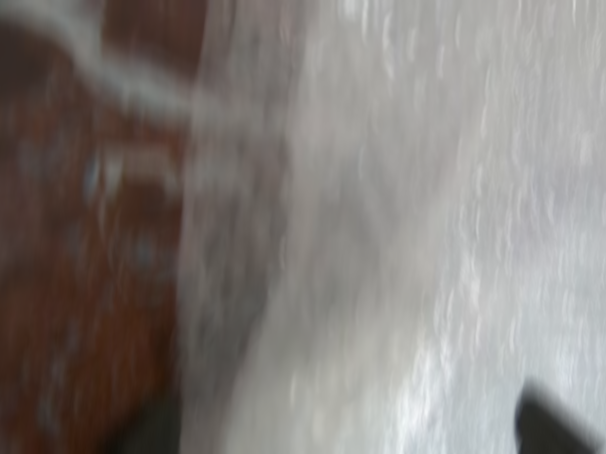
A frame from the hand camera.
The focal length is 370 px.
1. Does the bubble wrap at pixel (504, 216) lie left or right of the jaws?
Right
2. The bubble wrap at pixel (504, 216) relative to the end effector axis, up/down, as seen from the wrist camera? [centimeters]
1.5 centimeters up
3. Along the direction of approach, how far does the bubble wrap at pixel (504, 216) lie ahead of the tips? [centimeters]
6.9 centimeters
